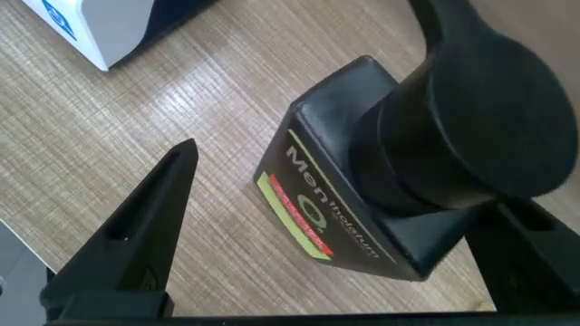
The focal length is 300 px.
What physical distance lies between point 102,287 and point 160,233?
24 millimetres

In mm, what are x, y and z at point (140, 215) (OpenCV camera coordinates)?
(-42, 15, 83)

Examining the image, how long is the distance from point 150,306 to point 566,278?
0.299 feet

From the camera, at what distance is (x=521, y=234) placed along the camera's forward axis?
79 millimetres

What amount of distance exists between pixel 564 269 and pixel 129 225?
0.110 metres

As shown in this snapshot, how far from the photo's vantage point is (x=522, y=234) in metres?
0.079

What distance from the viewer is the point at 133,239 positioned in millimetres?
74

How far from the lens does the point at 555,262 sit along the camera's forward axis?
0.231ft

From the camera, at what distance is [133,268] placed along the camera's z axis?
0.070 m

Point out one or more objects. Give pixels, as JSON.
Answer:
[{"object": "dark pump bottle", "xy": [345, 195]}]

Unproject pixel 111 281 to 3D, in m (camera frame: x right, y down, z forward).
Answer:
(-0.039, 0.026, 0.064)

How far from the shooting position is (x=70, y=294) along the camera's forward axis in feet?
0.199

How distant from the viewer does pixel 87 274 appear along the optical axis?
0.065 meters

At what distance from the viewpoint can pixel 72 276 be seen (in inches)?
2.53
